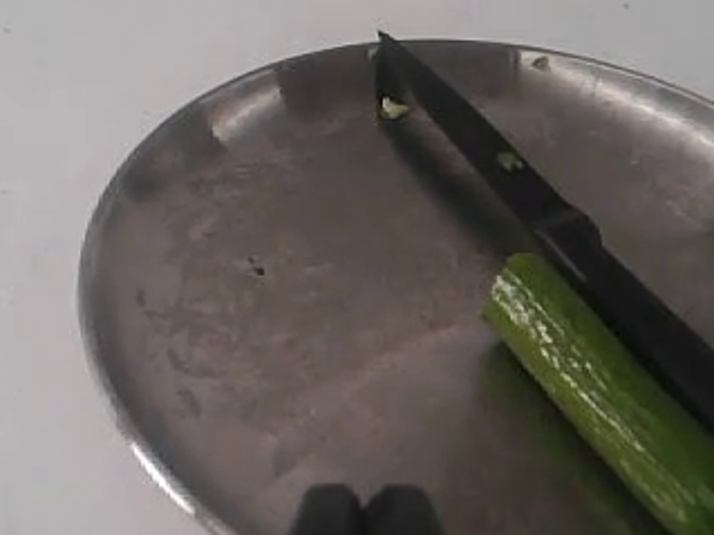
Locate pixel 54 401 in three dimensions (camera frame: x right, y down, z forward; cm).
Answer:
(-8.1, 3.6, 29.5)

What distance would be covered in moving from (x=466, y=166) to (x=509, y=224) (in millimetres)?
33

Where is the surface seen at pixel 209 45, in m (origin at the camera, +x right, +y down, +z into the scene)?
(-0.058, -0.087, 0.435)

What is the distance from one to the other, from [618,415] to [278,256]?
11.9 cm

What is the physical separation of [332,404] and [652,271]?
12.0 cm

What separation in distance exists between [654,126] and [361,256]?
0.132 meters

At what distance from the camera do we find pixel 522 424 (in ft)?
1.005

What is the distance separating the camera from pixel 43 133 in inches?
15.00

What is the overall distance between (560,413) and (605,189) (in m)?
0.105

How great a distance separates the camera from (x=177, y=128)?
375mm

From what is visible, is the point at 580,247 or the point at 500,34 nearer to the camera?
the point at 580,247

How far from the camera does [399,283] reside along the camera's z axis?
13.56 inches

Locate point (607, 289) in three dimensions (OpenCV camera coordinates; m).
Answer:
(0.074, 0.007, 0.325)

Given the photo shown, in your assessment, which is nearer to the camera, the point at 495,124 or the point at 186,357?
the point at 186,357

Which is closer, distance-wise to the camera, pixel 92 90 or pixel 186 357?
pixel 186 357

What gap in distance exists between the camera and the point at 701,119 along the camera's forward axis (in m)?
0.407

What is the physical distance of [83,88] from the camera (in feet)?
1.327

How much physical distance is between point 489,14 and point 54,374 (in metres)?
0.264

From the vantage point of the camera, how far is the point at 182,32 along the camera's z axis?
0.440 metres

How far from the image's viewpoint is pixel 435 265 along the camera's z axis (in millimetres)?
352

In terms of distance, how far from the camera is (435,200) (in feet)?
1.239
